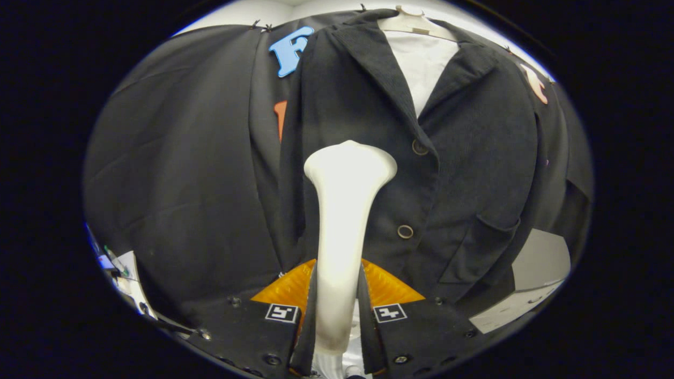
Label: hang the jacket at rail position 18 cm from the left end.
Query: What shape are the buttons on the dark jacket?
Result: Round
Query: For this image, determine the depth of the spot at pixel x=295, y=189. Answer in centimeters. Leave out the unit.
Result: 27.1
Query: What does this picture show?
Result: A smooth white object is in front of a dark jacket on a hanger, with dark fabric behind it and gripper parts with black-and-white markers at the bottom.
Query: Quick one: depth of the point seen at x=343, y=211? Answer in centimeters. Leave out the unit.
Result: 12.7
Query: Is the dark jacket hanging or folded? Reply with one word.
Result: Hanging
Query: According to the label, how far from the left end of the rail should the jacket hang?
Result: The label says it should hang 18 cm from the left end.
